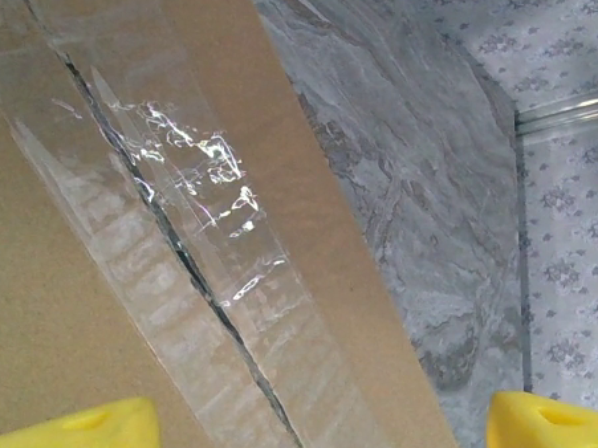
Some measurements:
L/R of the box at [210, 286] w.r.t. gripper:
Left
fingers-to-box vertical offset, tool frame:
Up: 2 mm
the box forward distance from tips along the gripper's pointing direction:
42 mm
